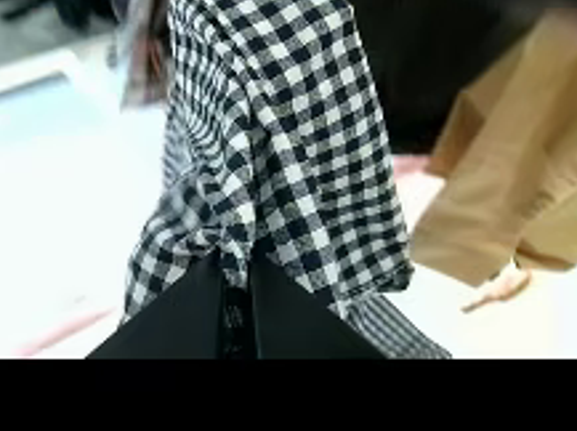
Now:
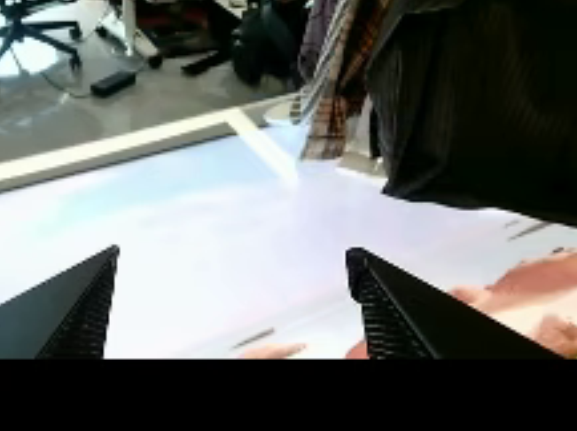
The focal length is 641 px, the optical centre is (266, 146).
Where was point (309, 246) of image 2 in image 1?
[130, 206]
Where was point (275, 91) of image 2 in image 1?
[104, 37]
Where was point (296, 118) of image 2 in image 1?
[113, 65]
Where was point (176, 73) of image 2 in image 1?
out of view
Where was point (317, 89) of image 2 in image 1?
[132, 30]
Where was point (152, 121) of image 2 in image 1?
out of view
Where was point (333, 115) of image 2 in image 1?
[151, 60]
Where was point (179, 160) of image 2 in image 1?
out of view
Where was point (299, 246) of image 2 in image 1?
[118, 207]
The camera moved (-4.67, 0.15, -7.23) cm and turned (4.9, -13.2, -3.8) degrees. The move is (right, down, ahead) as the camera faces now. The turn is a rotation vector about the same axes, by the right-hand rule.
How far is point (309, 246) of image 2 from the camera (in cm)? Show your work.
Same point in image 1: (130, 206)
Lens distortion: small
Without the rotation = (130, 206) rotated by (-4.9, 13.2, 3.8) degrees = (274, 256)
Shift in x = 274 - 309 = -35 px
Pixels from centre = 274 - 266 = 8 px
Depth = (focal length * move right - pixels from centre * move ahead) / shift = (641 * (-4.67) - 8 * (-7.23)) / (-35) = (-2993.47 - (-57.84)) / (-35) = -2935.63 / (-35) = 83.9 cm
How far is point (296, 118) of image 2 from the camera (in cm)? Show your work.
Same point in image 1: (113, 65)
Lens distortion: small
Without the rotation = (113, 65) rotated by (-4.9, 13.2, 3.8) degrees = (268, 117)
Shift in x = 268 - 296 = -28 px
Pixels from centre = 268 - 266 = 2 px
Depth = (focal length * move right - pixels from centre * move ahead) / shift = (641 * (-4.67) - 2 * (-7.23)) / (-28) = (-2993.47 - (-14.46)) / (-28) = -2979.01 / (-28) = 106.4 cm
